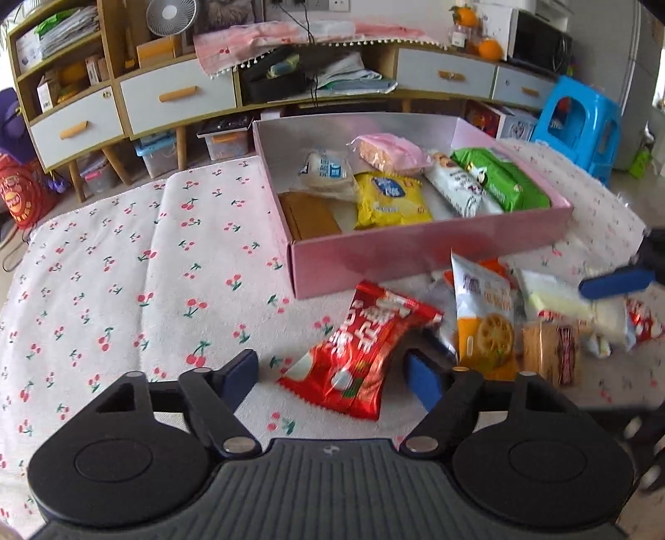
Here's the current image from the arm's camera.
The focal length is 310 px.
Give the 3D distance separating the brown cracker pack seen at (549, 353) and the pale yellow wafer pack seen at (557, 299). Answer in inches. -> Roughly 2.4 inches.
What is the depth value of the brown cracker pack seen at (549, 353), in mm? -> It's roughly 132 millimetres from the lens.
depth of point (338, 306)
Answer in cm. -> Roughly 18.2 centimetres.
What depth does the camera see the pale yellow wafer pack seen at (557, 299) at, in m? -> Somewhere near 0.171 metres.
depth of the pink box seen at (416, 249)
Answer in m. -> I'd say 0.179 metres.
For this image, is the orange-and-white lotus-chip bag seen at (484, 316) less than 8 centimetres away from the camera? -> no
